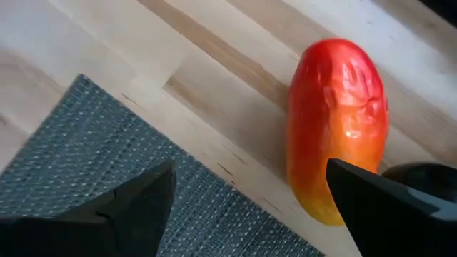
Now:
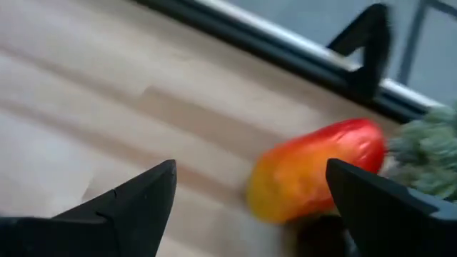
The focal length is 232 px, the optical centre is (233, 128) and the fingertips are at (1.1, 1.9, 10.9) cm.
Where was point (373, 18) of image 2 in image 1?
out of view
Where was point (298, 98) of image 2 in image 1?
[420, 31]
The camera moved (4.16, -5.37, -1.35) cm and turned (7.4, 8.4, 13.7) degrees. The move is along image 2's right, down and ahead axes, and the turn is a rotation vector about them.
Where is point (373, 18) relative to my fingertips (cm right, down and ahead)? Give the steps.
In image 1: out of view, so can't triangulate
Estimated depth ~ 18.7 cm
Right of the camera ~ 11.4 cm
Down from the camera ~ -9.0 cm
From the fingertips = (right, down, depth) - fingertips = (11.4, -9.0, 18.7) - (1.1, 1.9, 10.9) = (10.3, -10.9, 7.8) cm
Would the fingertips close on that exact spot? no
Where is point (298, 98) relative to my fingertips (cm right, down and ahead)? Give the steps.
In image 1: (420, 31)
Lens distortion: small
Corrected for the turn = (420, 31) rotated by (-7.4, -8.4, -13.7) degrees = (342, 40)
Shift in y = 40 - 98 = -58 px
Pixels from centre = 40 - 128 = -88 px
Depth = (focal length * move down - pixels from centre * move ahead) / shift = (232 * (-5.37) - (-88) * (-1.35)) / (-58) = (-1245.84 - 118.8) / (-58) = -1364.64 / (-58) = 23.5 cm
Right of the camera = (x - centre x) * depth / focal length = (298 - 233) * 23.5 / 232 = 6.6 cm
Down from the camera = (y - centre y) * depth / focal length = (98 - 128) * 23.5 / 232 = -3.0 cm
From the fingertips = (right, down, depth) - fingertips = (6.6, -3.0, 23.5) - (1.1, 1.9, 10.9) = (5.5, -4.9, 12.6) cm
Would the fingertips close on that exact spot? no
